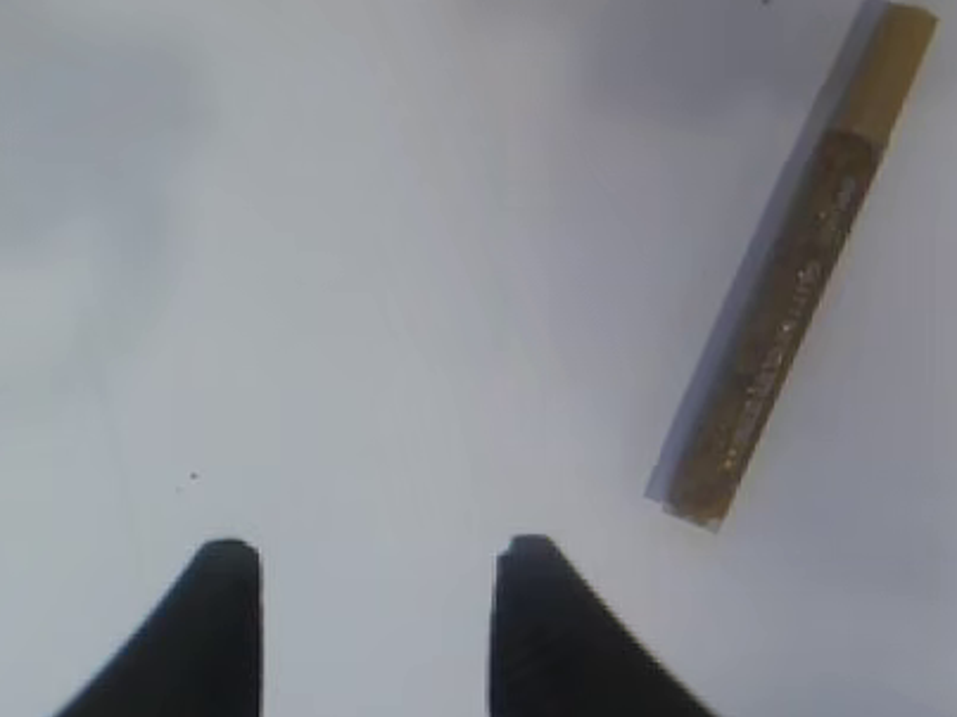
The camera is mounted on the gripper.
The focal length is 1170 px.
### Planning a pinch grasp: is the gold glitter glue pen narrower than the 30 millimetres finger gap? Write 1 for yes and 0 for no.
1

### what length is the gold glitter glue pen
approximately 128 millimetres

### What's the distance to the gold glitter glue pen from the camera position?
approximately 271 millimetres

